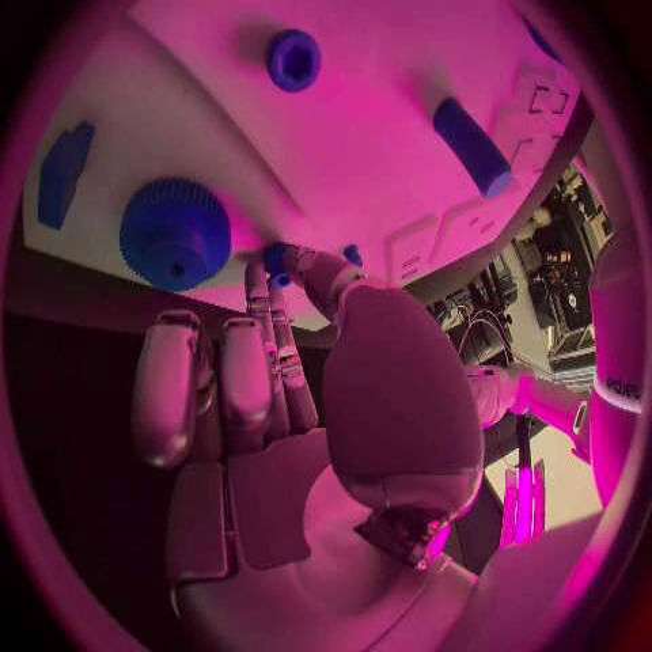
In three-dimensional space, how far apart are the spot at [288, 185] and the blue gear located at [173, 232]?
2.2 inches.
Compared with the spot at [288, 185], is the blue gear located at [173, 232] farther from the camera? Return a boolean.
False
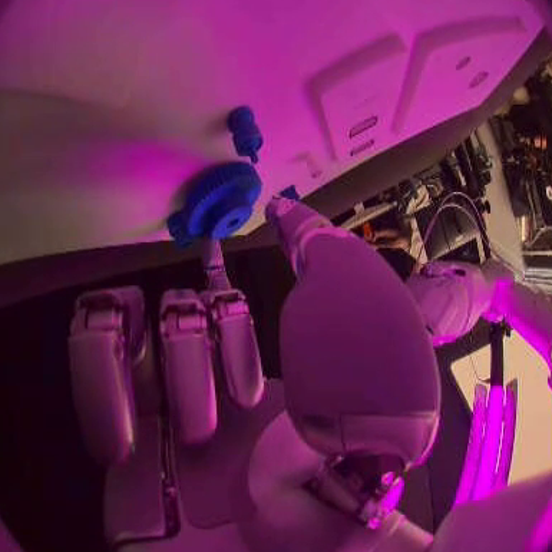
In three-dimensional space, how far apart are the spot at [179, 198] and the small blue peg located at [244, 132]?
2.7 inches.
Compared with the spot at [210, 175], is the small blue peg located at [244, 132] farther from the camera? Return a boolean.
False
